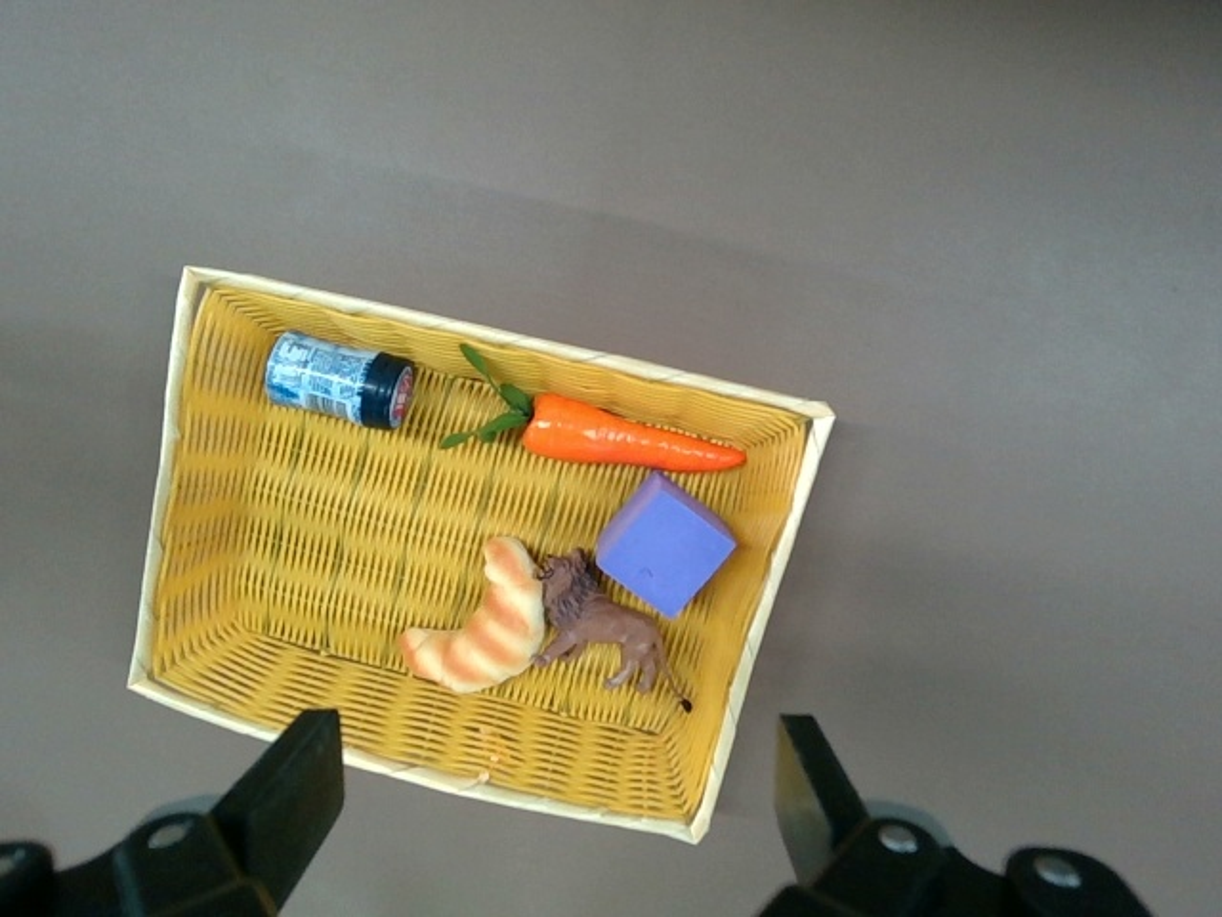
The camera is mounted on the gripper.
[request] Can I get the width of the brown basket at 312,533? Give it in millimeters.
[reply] 381mm
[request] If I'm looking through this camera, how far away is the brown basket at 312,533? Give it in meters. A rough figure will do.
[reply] 0.51m
